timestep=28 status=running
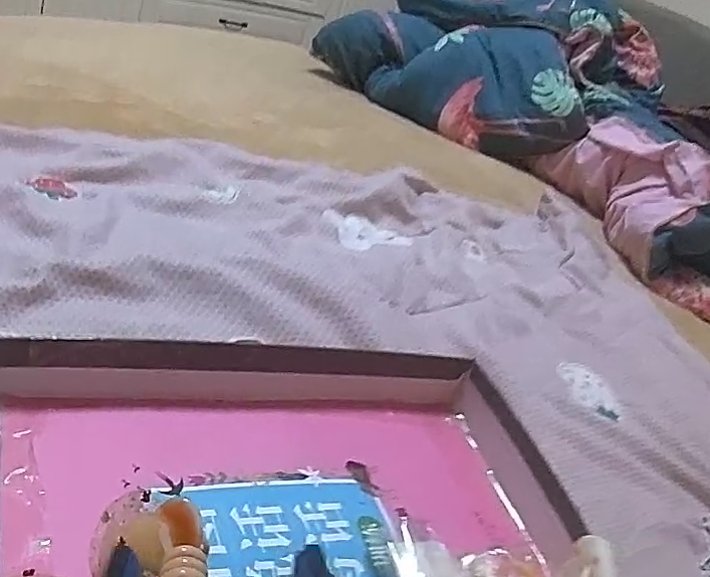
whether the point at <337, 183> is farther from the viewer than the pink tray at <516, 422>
yes

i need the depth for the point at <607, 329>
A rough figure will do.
Roughly 60 cm.

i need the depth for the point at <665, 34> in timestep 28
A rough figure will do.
The point at <665, 34> in timestep 28 sits about 183 cm away.

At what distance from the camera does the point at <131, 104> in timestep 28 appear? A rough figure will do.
It's 79 cm away.

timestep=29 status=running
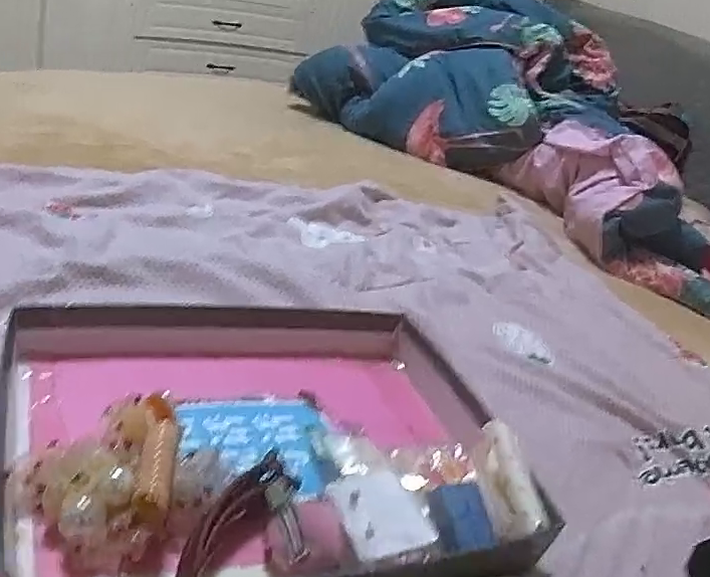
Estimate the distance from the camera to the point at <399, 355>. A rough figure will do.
50 cm from the camera.

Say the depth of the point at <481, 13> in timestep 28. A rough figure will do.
Its depth is about 127 cm.

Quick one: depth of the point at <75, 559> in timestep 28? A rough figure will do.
Estimated at 22 cm.

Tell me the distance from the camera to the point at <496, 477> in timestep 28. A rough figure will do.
Approximately 37 cm.

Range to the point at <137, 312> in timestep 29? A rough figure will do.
Approximately 41 cm.

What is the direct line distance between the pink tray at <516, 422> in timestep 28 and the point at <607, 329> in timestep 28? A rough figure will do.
Best guess: 29 cm.

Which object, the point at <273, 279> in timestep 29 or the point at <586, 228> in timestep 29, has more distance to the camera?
The point at <586, 228> in timestep 29, by depth.

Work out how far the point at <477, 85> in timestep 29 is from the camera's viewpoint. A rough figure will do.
The depth is 129 cm.

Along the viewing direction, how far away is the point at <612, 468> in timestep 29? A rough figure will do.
Roughly 45 cm.

